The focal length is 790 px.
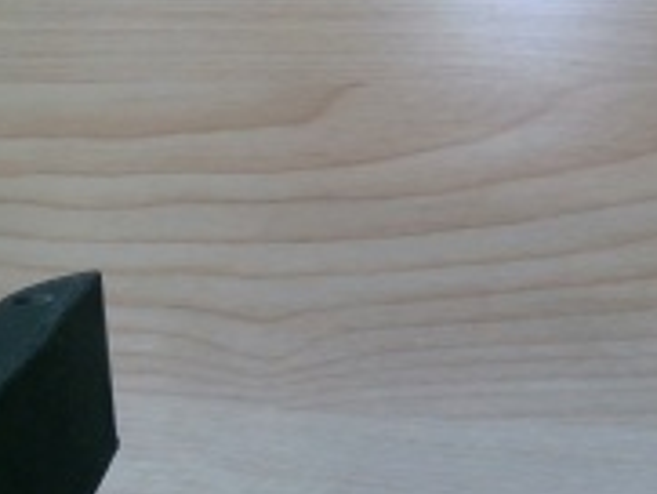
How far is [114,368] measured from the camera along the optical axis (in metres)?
0.158

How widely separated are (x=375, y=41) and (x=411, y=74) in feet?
0.051

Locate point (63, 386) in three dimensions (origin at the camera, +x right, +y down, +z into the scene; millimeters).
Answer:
(-27, 14, 79)

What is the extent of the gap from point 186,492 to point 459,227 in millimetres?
76

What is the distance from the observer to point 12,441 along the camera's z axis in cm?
7.0

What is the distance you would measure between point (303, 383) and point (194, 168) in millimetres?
62

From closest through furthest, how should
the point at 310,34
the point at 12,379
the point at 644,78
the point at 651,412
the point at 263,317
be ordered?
the point at 12,379 < the point at 651,412 < the point at 263,317 < the point at 644,78 < the point at 310,34

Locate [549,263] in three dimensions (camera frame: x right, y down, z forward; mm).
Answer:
(45, 3, 160)

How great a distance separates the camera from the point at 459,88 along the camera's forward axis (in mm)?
189

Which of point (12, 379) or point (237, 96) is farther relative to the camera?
point (237, 96)

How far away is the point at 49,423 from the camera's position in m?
0.076

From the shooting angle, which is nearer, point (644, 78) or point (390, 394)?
point (390, 394)

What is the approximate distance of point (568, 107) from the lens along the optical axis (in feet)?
0.599

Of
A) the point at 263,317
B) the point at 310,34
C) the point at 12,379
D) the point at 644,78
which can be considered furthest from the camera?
the point at 310,34

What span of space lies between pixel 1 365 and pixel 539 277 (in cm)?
11.3

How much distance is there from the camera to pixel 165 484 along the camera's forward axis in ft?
0.468

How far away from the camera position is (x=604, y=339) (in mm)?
149

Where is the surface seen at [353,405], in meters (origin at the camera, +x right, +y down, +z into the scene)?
(0.005, 0.030, 0.147)

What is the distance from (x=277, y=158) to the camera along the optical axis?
0.184 meters

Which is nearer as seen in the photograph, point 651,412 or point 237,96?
point 651,412

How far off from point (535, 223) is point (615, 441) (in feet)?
0.160

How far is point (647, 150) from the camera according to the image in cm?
17.3

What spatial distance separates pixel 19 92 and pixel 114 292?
0.072m
